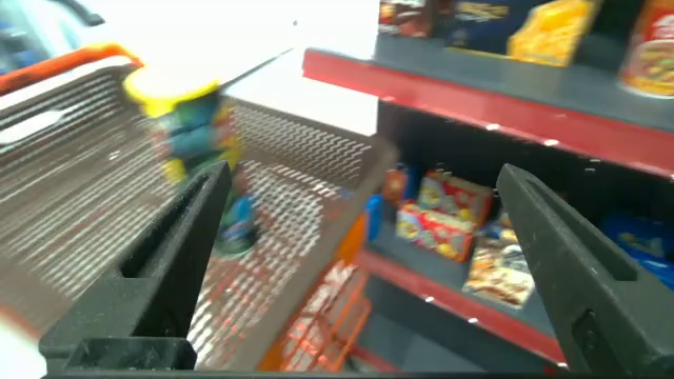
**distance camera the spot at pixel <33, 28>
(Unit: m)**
1.270 metres or so.

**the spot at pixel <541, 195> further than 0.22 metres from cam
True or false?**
false

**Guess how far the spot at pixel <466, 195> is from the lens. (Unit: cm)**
Roughly 72.7 centimetres from the viewpoint.

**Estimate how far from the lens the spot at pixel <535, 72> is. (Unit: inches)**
Looks like 17.7 inches.

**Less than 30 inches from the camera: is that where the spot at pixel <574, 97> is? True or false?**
true

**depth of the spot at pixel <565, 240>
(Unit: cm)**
Looks like 9.2 centimetres.

